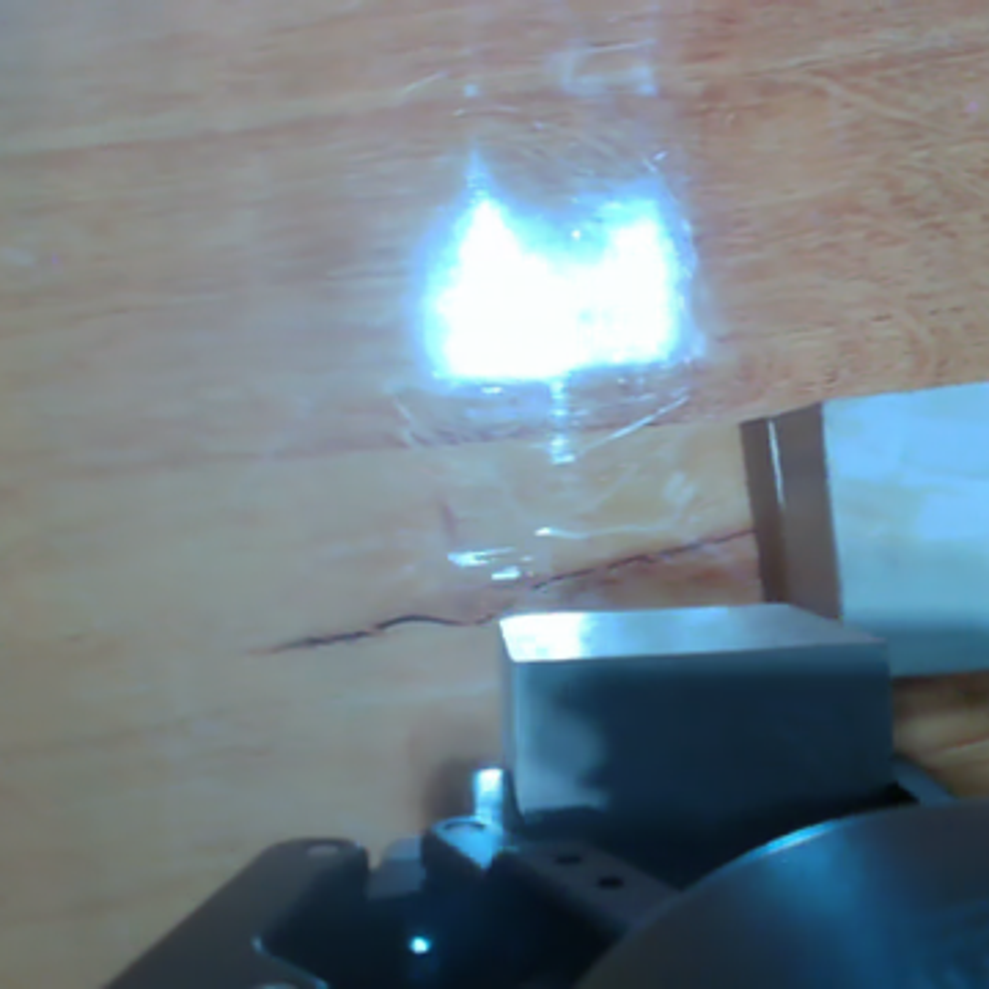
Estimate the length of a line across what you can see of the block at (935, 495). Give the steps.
True span ~ 5.7 cm
Opposite edges: (926, 390), (952, 672)
Span in pixels = sqrt((952 - 926)**2 + (672 - 390)**2) = 283 px
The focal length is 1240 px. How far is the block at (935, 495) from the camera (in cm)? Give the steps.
Depth = focal length * true span / span in pixels = 1240 * 5.7 / 283 = 25.0 cm
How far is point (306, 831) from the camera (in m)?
0.387
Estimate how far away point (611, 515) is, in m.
0.377
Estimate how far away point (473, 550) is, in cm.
38.1
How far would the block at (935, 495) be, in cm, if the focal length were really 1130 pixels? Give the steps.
Depth = focal length * true span / span in pixels = 1130 * 5.7 / 283 = 22.8 cm
